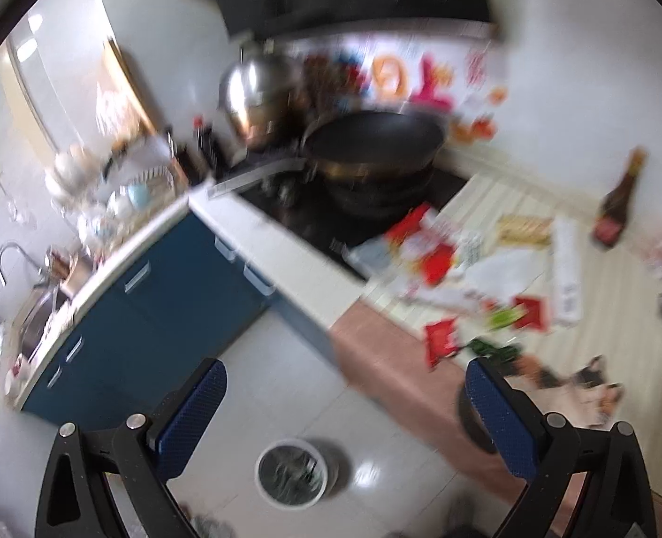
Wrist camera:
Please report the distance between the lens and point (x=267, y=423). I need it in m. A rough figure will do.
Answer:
1.10 metres
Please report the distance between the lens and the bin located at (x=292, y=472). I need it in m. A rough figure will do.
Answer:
0.84 metres
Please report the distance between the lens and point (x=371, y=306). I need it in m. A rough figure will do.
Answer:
0.46 metres
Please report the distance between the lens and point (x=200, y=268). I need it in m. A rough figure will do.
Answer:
1.04 metres
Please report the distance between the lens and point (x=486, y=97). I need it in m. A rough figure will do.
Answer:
0.48 metres
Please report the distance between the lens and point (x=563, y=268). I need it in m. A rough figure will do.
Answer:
0.36 metres
